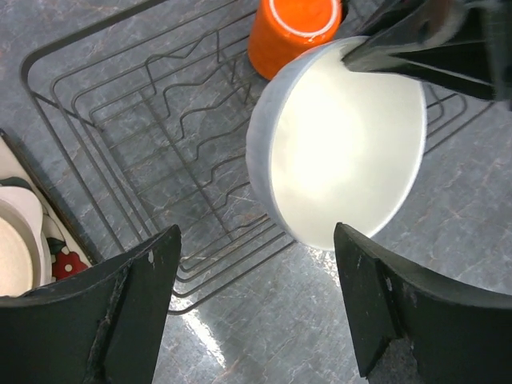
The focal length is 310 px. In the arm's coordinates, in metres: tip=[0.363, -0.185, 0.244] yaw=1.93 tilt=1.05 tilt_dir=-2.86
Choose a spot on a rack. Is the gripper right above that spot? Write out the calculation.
Rack: pixel (145, 106)
Going straight down, the gripper lands at: (234, 241)
Offset right in the image ≈ -0.110 m
Offset up in the image ≈ 0.161 m
Image right, in the arm's axes = (cos(yaw), sin(yaw)) = (cos(1.93), sin(1.93)) = (-0.352, 0.936)
Image up, in the arm's axes = (-sin(yaw), cos(yaw)) = (-0.936, -0.352)
Move = offset right × image right + offset up × image up = -0.110 × (-0.352, 0.936) + 0.161 × (-0.936, -0.352) = (-0.112, -0.160) m
Goal = tip + move = (0.363, -0.185) + (-0.112, -0.160) = (0.251, -0.345) m
Distance to move = √((-0.112)² + (-0.160)²) = 0.195 m
Lined up (within 0.02 m)? 0.195 ≥ 0.02, so no
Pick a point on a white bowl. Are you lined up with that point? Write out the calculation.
White bowl: pixel (337, 134)
Going straight down, the gripper lands at: (234, 241)
Offset right in the image ≈ 0.062 m
Offset up in the image ≈ 0.071 m
Image right, in the arm's axes = (cos(yaw), sin(yaw)) = (cos(1.93), sin(1.93)) = (-0.352, 0.936)
Image up, in the arm's axes = (-sin(yaw), cos(yaw)) = (-0.936, -0.352)
Move = offset right × image right + offset up × image up = 0.062 × (-0.352, 0.936) + 0.071 × (-0.936, -0.352) = (-0.088, 0.033) m
Goal = tip + move = (0.363, -0.185) + (-0.088, 0.033) = (0.275, -0.152) m
Distance to move = √((-0.088)² + 0.033²) = 0.094 m
Lined up (within 0.02 m)? 0.094 ≥ 0.02, so no
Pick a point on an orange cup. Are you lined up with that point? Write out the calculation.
Orange cup: pixel (289, 27)
Going straight down, the gripper lands at: (234, 241)
Offset right in the image ≈ 0.045 m
Offset up in the image ≈ 0.201 m
Image right, in the arm's axes = (cos(yaw), sin(yaw)) = (cos(1.93), sin(1.93)) = (-0.352, 0.936)
Image up, in the arm's axes = (-sin(yaw), cos(yaw)) = (-0.936, -0.352)
Move = offset right × image right + offset up × image up = 0.045 × (-0.352, 0.936) + 0.201 × (-0.936, -0.352) = (-0.204, -0.029) m
Goal = tip + move = (0.363, -0.185) + (-0.204, -0.029) = (0.159, -0.214) m
Distance to move = √((-0.204)² + (-0.029)²) = 0.206 m
Lined up (within 0.02 m)? 0.206 ≥ 0.02, so no
